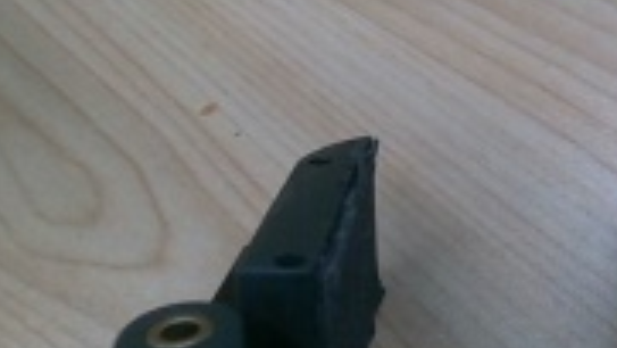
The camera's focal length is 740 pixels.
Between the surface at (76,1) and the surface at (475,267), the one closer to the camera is the surface at (475,267).
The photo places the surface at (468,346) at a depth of 4.1 inches.
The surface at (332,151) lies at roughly 3.6 inches from the camera.
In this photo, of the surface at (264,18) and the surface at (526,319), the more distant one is the surface at (264,18).
